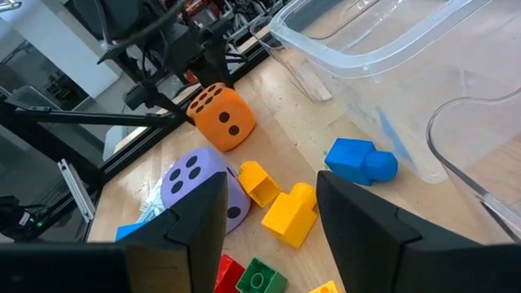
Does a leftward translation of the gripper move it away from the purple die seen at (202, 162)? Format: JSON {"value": false}
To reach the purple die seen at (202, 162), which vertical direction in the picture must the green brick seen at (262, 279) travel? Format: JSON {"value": "up"}
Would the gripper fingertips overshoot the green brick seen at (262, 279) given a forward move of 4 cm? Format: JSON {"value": false}
